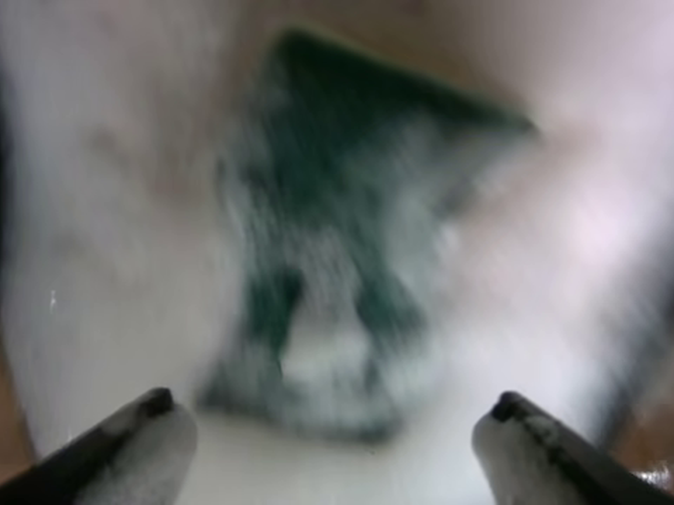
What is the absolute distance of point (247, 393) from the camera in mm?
128

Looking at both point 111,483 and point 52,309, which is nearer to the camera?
point 111,483

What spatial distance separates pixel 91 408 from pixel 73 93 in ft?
0.281

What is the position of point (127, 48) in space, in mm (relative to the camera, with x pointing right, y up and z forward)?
(-45, 43, 96)

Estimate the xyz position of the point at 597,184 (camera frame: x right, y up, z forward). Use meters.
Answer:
(0.067, 0.018, 0.118)

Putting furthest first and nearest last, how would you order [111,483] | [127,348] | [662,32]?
[127,348]
[662,32]
[111,483]

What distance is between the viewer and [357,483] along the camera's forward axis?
0.496ft

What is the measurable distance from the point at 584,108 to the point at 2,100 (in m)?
0.133

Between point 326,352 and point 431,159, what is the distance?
5.9cm

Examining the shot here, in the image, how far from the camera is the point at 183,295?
4.59 inches

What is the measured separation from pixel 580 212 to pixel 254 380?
99 millimetres

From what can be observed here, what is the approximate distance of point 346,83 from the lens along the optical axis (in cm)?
10.1

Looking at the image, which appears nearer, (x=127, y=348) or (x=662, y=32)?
(x=662, y=32)

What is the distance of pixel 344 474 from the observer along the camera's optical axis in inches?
5.84

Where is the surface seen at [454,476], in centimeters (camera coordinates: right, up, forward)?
(4.0, -7.7, 15.7)

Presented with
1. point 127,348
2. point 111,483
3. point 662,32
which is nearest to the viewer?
point 111,483

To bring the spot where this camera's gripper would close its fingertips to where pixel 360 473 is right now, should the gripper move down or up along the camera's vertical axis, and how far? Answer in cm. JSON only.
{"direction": "down", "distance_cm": 3.9}

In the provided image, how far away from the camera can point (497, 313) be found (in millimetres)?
133

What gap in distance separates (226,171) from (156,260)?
2.9cm

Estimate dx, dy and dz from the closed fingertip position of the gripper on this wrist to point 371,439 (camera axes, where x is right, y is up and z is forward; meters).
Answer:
(0.013, -0.026, 0.051)

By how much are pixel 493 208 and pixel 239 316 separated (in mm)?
72

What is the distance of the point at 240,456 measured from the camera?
13.8cm

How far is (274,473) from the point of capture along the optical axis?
143 millimetres

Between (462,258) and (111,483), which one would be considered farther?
(462,258)

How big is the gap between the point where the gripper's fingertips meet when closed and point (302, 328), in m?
0.032

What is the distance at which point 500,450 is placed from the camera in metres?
0.092

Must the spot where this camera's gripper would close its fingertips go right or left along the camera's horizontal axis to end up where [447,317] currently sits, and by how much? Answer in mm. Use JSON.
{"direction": "right", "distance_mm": 33}
